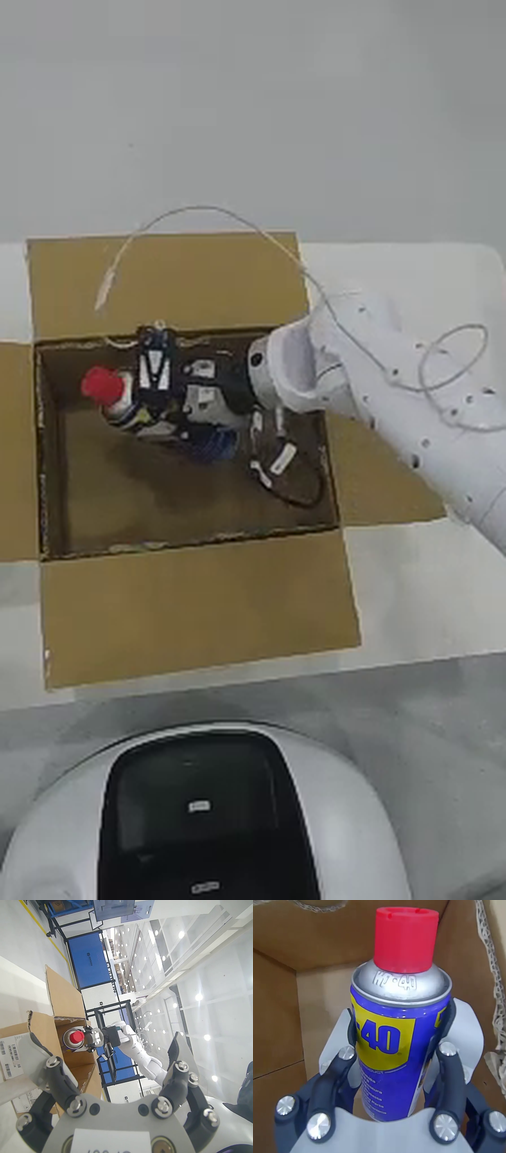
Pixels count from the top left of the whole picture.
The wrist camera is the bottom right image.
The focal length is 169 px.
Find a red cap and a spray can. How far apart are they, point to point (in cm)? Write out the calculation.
Red cap: pixel (406, 937), depth ≈ 7.6 cm
Spray can: pixel (389, 1043), depth ≈ 9.5 cm
Difference in the image plane ≈ 5.2 cm
Depth difference = 9.5 - 7.6 = 1.9 cm
Total distance = √(difference in the image plane² + depth difference²) = √(5.2² + 1.9²) = 5.5 cm
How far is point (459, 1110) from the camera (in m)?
0.06
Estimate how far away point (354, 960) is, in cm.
26.1
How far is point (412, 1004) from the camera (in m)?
0.08
